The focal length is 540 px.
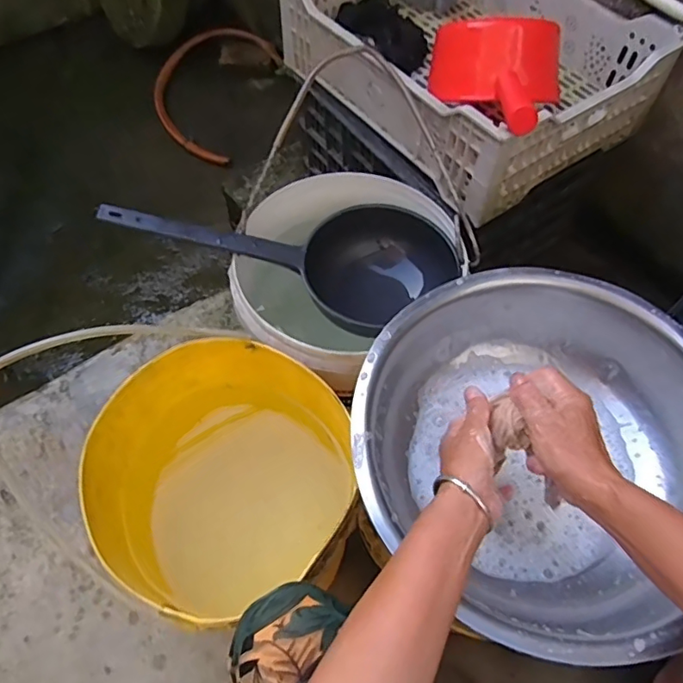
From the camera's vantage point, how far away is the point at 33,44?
6.031 feet

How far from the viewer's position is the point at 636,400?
22.91 inches

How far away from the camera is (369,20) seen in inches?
39.90

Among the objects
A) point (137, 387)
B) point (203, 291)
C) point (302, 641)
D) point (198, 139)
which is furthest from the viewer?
point (198, 139)

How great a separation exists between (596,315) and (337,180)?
16.01 inches

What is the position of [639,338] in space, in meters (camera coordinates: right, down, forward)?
(0.307, -0.003, 0.563)

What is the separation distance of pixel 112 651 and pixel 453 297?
2.361 ft

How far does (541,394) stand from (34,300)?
52.65 inches

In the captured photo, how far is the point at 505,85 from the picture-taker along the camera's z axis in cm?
71.2

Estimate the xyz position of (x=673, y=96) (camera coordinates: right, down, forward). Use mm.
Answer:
(528, -389, 887)

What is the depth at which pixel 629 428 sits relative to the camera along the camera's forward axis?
0.587m

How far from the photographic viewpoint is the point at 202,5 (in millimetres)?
1771

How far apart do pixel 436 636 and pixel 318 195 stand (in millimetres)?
604

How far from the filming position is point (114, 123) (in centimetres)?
170.6

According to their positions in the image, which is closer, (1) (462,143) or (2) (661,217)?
(1) (462,143)

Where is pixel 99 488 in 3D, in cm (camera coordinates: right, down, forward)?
(-26.4, 16.1, 58.2)

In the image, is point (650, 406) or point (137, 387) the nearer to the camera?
point (650, 406)

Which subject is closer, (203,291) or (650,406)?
(650,406)

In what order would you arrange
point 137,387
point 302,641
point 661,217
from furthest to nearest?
1. point 661,217
2. point 137,387
3. point 302,641

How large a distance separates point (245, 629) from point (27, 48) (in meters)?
2.105

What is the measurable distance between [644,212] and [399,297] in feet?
1.918

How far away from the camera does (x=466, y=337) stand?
2.051 feet

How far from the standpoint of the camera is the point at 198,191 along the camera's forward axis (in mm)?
1553
